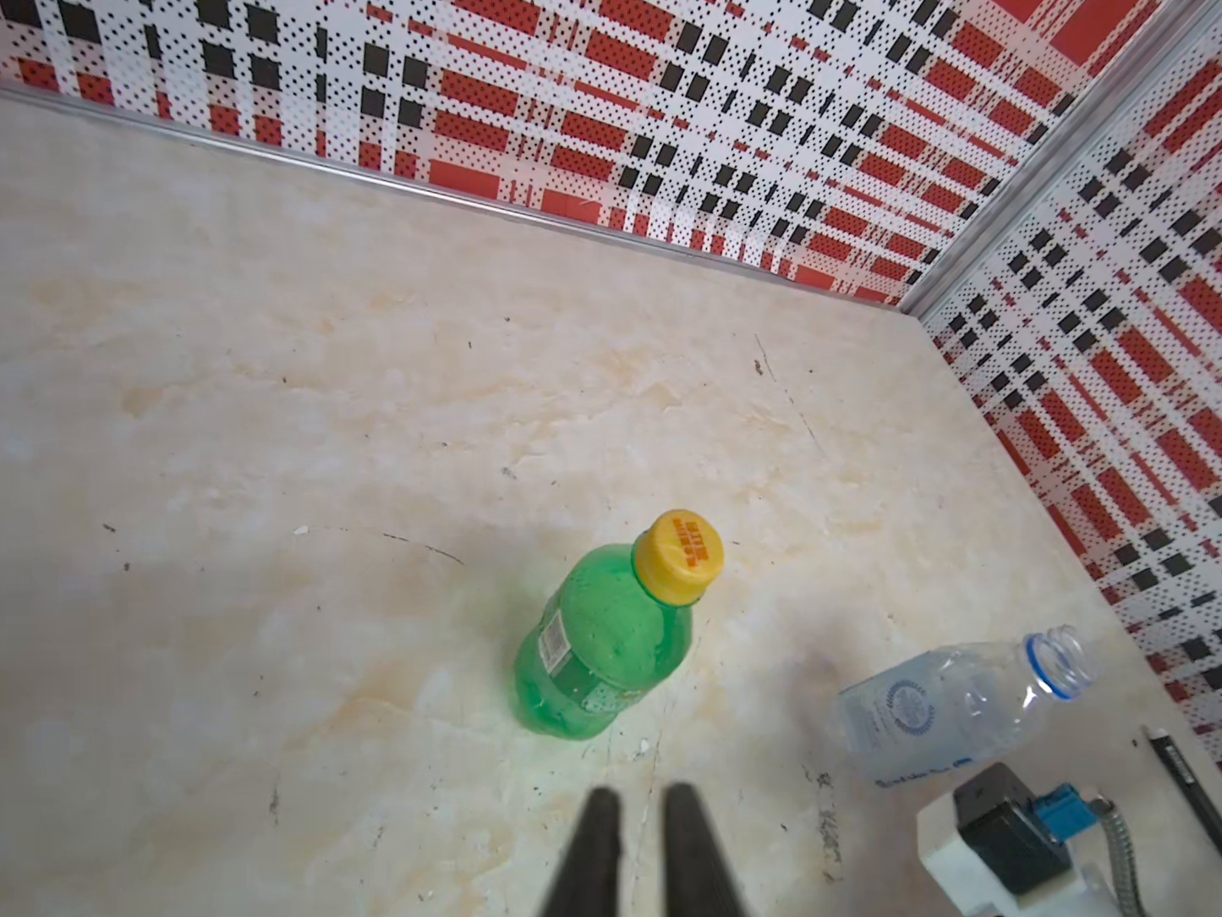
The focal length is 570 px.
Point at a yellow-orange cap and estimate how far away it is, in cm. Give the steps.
Location: (682, 554)
Endpoints: (649, 592), (709, 523)
Size in pixels = √((709 - 649)² + (592 - 523)²) = 91 px
Real size ≈ 3.3 cm
Depth = focal length · real size / size in pixels = 570 · 3.3 / 91 = 20.7 cm
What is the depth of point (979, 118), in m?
0.658
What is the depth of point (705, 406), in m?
0.520
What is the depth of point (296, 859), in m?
0.237
